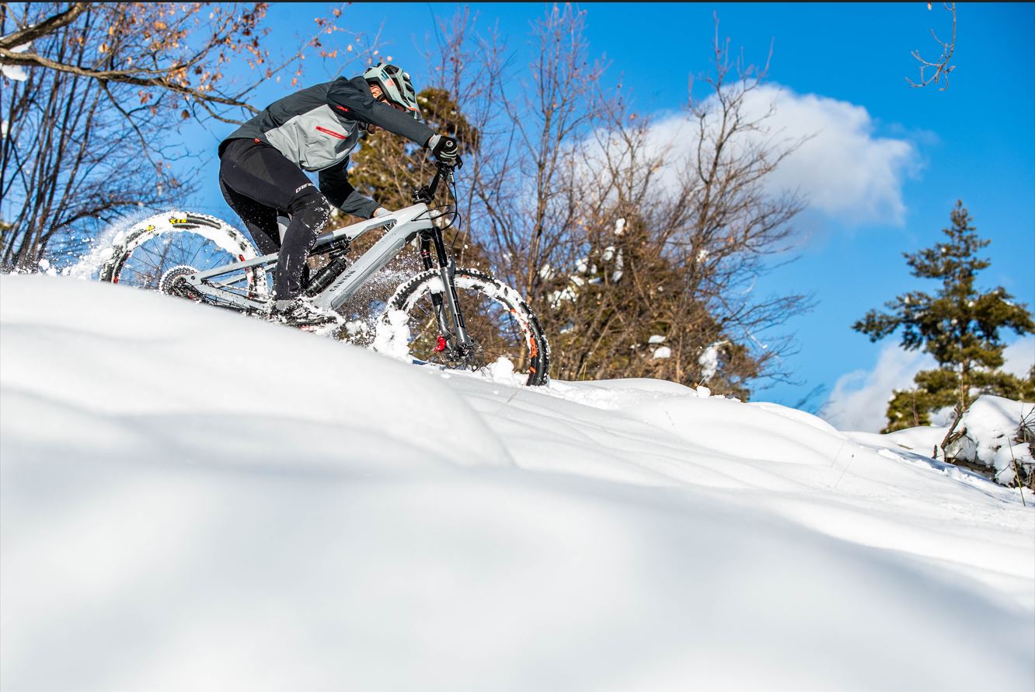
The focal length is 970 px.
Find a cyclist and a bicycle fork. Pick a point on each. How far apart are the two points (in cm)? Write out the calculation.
Cyclist: at (321, 150), depth ≈ 414.2 cm
Bicycle fork: at (451, 301), depth ≈ 409.1 cm
Gap in the image plane ≈ 85.7 cm
Depth gap = 414.2 - 409.1 = 5.1 cm
Distance = √(gap in the image plane² + depth gap²) = √(85.7² + 5.1²) = 85.9 cm
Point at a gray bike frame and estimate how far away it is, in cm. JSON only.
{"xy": [354, 273], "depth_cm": 420.5}
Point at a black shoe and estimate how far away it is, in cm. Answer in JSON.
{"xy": [301, 314], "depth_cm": 415.9}
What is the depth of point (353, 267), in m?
4.210
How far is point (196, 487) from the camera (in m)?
1.808
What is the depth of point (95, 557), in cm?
171.4
